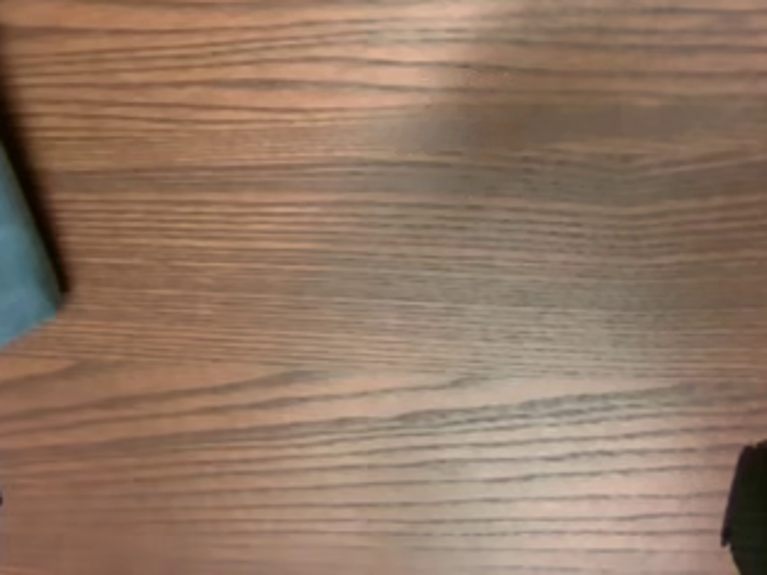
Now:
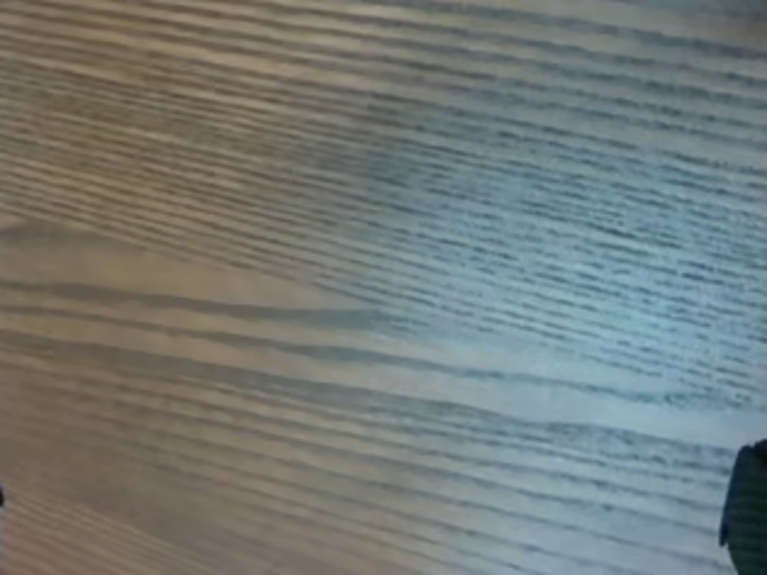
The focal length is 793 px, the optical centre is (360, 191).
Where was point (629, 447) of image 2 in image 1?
[441, 418]
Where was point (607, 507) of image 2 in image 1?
[439, 461]
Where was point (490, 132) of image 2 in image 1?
[341, 260]
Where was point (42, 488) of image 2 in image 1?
[74, 573]
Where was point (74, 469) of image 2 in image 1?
[101, 546]
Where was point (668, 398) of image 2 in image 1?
[452, 383]
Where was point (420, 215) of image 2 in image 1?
[313, 309]
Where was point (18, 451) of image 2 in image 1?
[55, 544]
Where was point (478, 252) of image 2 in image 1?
[345, 323]
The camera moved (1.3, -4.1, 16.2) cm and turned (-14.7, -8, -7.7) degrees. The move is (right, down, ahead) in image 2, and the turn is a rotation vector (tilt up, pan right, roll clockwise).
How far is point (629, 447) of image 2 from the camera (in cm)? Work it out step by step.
Match in image 1: (441, 418)
Lens distortion: small
Without the rotation = (441, 418) rotated by (14.7, 8, 7.7) degrees = (532, 227)
Disparity in y = 227 - 447 = -220 px
Pixels from centre = 227 - 191 = 36 px
Depth = (focal length · move down - pixels from centre · move ahead) / disparity = (793 · (-4.1) - 36 · 16.2) / (-220) = (-3251.3 - 583.2) / (-220) = -3834.5 / (-220) = 17.4 cm
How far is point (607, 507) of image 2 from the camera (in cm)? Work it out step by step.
Match in image 1: (439, 461)
Lens distortion: small
Without the rotation = (439, 461) rotated by (14.7, 8, 7.7) degrees = (523, 266)
Disparity in y = 266 - 507 = -241 px
Pixels from centre = 266 - 191 = 75 px
Depth = (focal length · move down - pixels from centre · move ahead) / disparity = (793 · (-4.1) - 75 · 16.2) / (-241) = (-3251.3 - 1215) / (-241) = -4466.3 / (-241) = 18.5 cm
